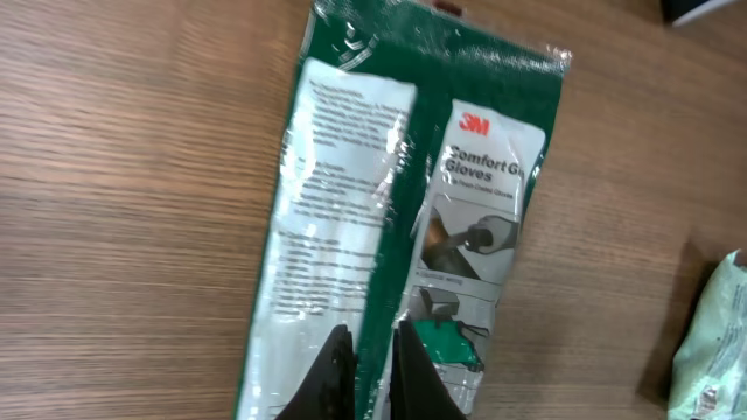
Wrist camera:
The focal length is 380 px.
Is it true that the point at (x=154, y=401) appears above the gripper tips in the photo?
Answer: No.
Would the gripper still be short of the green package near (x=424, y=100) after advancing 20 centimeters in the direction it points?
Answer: No.
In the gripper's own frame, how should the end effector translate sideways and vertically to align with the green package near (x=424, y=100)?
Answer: 2.4 centimeters to the right, 4.0 centimeters up.
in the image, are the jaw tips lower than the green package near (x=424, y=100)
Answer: Yes.
